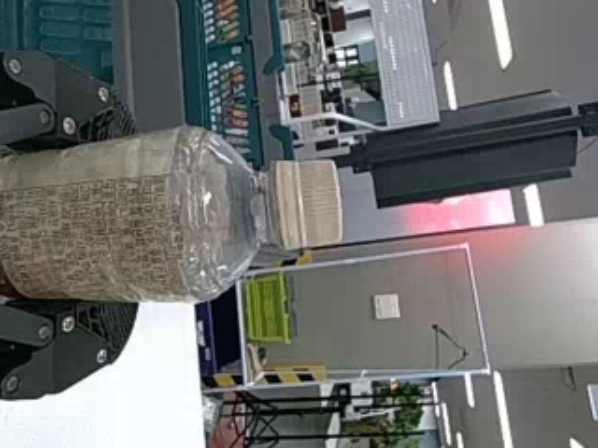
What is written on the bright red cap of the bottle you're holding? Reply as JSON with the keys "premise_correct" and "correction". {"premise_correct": false, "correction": "The bottle's cap is not bright red; it is a pale, whitish beige."}
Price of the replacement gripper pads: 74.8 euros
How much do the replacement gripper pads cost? The replacement gripper pads cost 74.8 euros.
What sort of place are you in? An indoor workspace or lab
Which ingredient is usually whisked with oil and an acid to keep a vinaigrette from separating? Mustard
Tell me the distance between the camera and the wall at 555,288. Roughly 2.01 m.
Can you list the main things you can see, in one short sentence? I can see a plastic bottle between black gripper jaws, a yellow-green crate, teal bins, a white-framed panel, a plant and ceiling lights.
